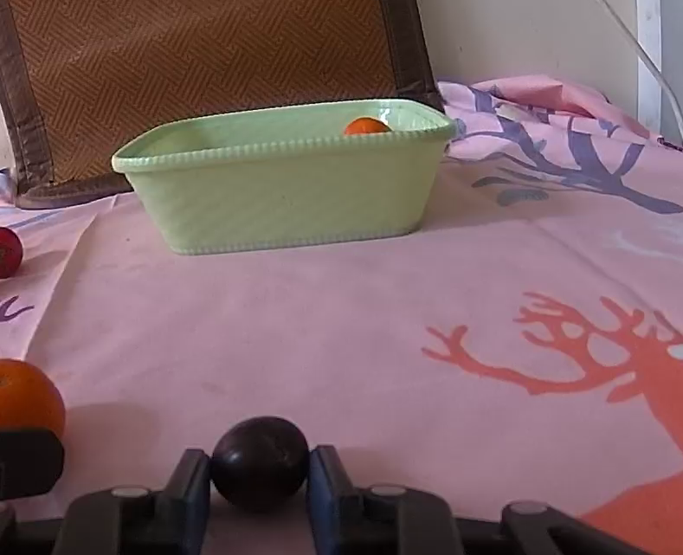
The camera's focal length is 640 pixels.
Give me the depth of the spot at pixel 243,36. I need it in inches. -> about 21.0 inches
Which one is more distant from the lens: the spot at pixel 28,248 or the spot at pixel 127,415? -> the spot at pixel 28,248
what is distance of the spot at pixel 376,235 to the camera
I need it in inches. -> about 12.7 inches
depth from camera for the spot at pixel 445,386
I need it in inches. -> about 7.9 inches
How far is the spot at pixel 253,116 from where the picture was taken? I need it in inches. -> about 17.4 inches
How far is the spot at pixel 79,1 from me, looking through this camera? I need it in inches. -> about 19.8 inches
